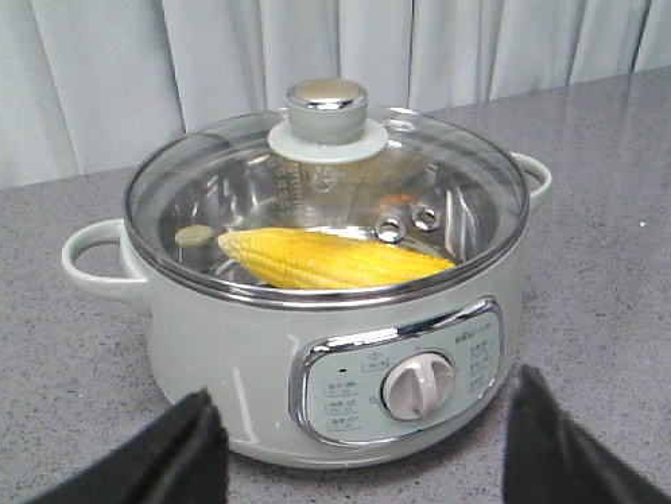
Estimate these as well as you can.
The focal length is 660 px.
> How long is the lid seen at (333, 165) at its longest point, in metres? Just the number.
0.232
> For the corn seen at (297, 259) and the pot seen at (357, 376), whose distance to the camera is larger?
corn
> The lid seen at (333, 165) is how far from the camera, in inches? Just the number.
14.2
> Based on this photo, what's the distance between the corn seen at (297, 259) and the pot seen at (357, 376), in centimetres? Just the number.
13.1
